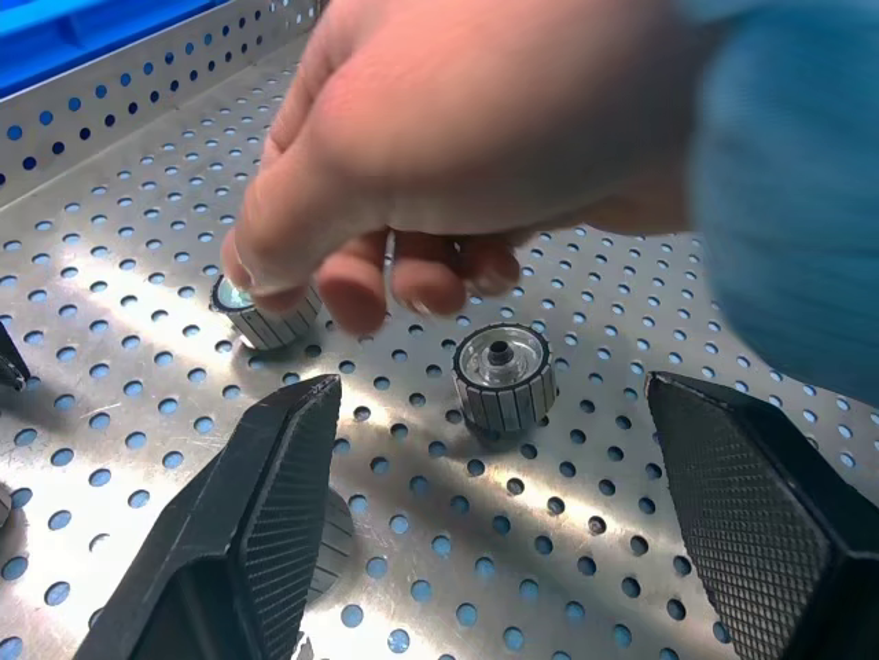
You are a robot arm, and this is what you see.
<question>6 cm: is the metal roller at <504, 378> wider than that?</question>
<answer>No</answer>
